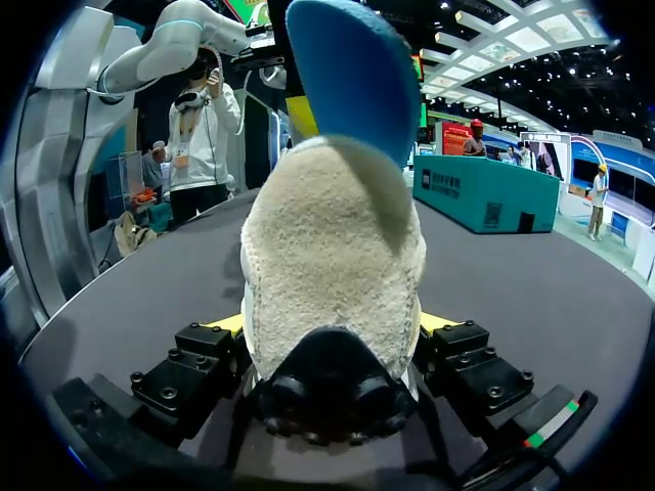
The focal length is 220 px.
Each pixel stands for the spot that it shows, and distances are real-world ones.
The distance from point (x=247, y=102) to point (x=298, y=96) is 220.7 in.
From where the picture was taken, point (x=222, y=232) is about 14.2 in away.
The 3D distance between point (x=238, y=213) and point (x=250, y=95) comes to 215.0 in.
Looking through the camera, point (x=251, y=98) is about 174.9 in away.
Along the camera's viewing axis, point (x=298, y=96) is 4.2 in out.
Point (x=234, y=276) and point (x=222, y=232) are 6.9 in apart.
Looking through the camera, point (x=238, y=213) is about 19.4 in away.
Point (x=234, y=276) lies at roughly 8.7 in from the camera.
